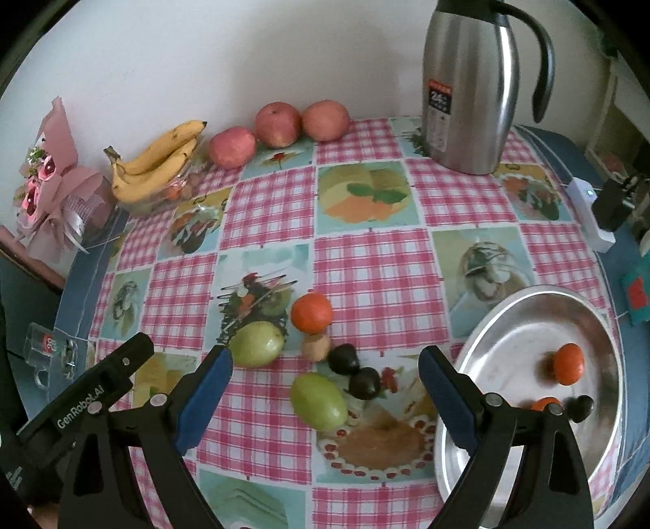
Give the depth of the small brown fruit at (316,346) relative to the camera.
=> 19.7 cm
Give me the range from the camera to the surface at (393,433).
=> 17.2 cm
How far away does the steel thermos jug at (466,89) sit from the point where this was shot?
=> 17.6 cm
Seen from the camera, which is farther off, the surface at (215,265) or the steel plate at (483,330)?
=> the surface at (215,265)
If you stretched a string from the steel thermos jug at (466,89) straight to the small brown fruit at (316,346), how long would it be?
=> 30.5 cm
Check: the surface at (191,165) nearer than 10 cm to camera? Yes or no?
=> no
distance camera the surface at (172,311)
=> 26.8 cm
What is the depth value of the surface at (365,311)?
=> 22.3 cm
